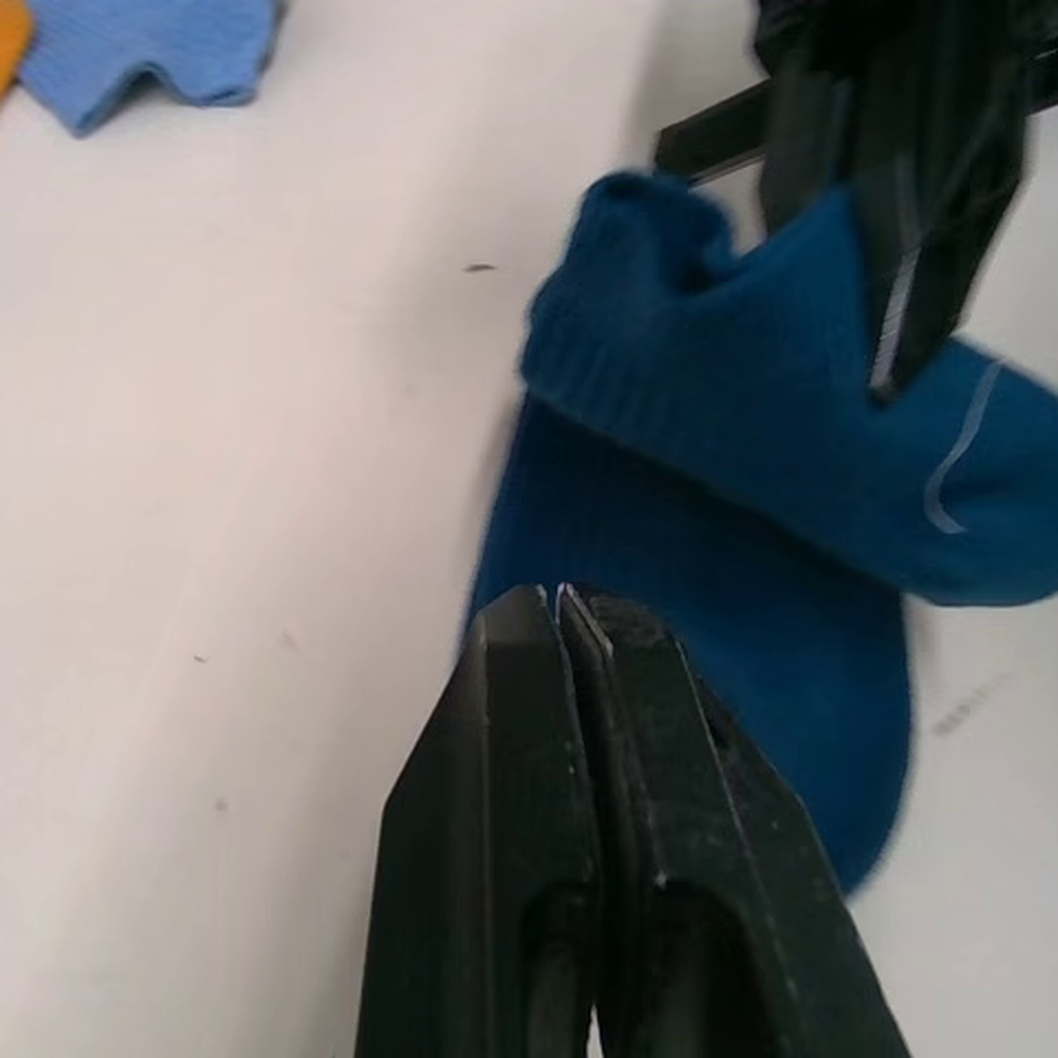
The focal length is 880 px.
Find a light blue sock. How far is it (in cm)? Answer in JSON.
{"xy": [203, 45], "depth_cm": 28.2}
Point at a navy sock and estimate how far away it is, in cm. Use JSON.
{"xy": [719, 362], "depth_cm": 11.5}
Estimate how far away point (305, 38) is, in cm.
29.9
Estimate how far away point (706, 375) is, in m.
0.117
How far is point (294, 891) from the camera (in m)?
0.145
